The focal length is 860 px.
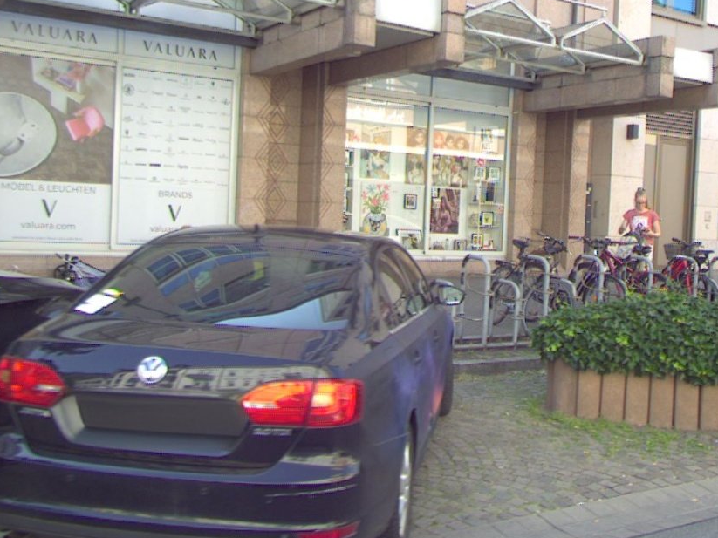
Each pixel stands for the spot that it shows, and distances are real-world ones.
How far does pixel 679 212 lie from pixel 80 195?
41.0ft

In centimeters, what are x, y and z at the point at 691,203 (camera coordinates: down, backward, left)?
(-137, -1840, -730)

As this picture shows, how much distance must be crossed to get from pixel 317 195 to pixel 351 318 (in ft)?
33.5

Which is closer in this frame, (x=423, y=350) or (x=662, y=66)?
(x=423, y=350)

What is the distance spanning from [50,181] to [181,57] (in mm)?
2556

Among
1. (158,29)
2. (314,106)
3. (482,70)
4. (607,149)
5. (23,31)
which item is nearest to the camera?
(23,31)

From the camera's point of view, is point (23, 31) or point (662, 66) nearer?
point (23, 31)

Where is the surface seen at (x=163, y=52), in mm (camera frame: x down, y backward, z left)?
(-3048, -12628, 2837)

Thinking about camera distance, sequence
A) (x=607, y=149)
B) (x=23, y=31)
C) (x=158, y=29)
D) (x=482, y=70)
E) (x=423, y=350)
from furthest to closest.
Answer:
1. (x=607, y=149)
2. (x=482, y=70)
3. (x=158, y=29)
4. (x=23, y=31)
5. (x=423, y=350)

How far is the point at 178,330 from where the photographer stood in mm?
3518

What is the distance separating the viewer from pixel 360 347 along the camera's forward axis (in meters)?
3.73

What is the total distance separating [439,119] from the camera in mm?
15815

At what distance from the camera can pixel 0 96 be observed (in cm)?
1168

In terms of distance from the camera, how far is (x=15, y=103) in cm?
1174

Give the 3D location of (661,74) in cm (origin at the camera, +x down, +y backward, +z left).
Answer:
(-290, -1297, -470)

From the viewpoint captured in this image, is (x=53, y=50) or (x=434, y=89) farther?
(x=434, y=89)

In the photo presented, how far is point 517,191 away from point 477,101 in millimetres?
1793

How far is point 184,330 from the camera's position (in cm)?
351

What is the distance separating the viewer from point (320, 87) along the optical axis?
1373cm

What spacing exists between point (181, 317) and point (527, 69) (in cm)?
1274

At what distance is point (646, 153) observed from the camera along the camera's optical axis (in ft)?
58.3

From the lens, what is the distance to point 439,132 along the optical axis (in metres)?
15.8

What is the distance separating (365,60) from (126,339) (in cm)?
987
